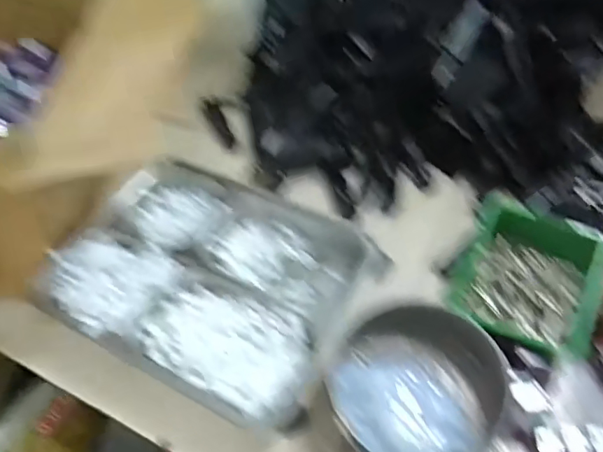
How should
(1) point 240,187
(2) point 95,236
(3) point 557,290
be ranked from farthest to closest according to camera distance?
(1) point 240,187
(2) point 95,236
(3) point 557,290

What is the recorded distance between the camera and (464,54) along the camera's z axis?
0.60 metres

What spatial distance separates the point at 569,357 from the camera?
0.43 metres

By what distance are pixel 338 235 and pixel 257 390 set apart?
0.17 meters

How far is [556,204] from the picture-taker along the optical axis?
1.833 feet

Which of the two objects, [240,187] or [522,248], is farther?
[240,187]

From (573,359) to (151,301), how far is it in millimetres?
372

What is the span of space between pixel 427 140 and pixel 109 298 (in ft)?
1.29

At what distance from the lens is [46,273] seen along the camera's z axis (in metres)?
0.49

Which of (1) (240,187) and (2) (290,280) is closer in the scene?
(2) (290,280)

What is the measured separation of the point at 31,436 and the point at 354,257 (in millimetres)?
828

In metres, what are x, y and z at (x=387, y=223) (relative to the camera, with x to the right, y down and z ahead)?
(0.096, -0.003, 0.574)

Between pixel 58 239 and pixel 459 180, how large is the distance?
0.44m

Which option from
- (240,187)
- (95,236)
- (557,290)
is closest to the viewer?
(557,290)

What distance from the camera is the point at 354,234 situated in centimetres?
50.4

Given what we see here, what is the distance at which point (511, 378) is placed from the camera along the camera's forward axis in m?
0.42

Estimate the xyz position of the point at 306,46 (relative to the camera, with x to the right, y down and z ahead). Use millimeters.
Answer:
(6, -235, 673)

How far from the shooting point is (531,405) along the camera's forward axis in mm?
412

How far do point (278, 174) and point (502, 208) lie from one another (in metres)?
0.26

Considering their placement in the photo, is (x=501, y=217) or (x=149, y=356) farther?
(x=501, y=217)

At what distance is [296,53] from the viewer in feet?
2.22

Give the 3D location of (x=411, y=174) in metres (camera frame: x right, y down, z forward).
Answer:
(0.131, -0.061, 0.610)

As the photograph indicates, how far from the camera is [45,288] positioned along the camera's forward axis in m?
0.48
